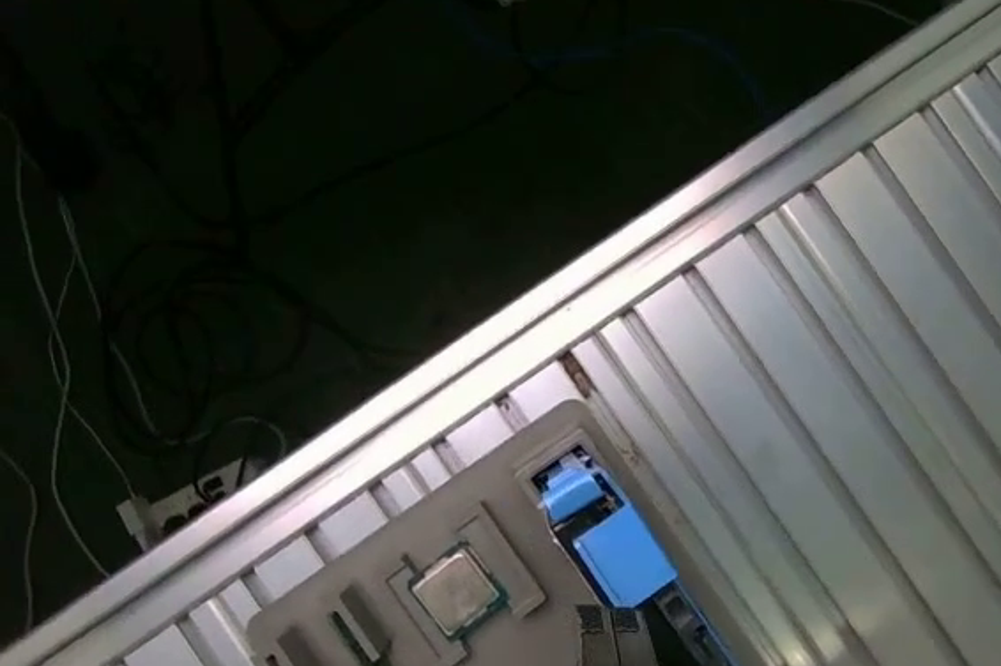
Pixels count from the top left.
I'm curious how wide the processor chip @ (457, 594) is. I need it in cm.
approx. 3.5 centimetres
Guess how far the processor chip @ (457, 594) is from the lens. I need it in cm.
approx. 34.0 centimetres
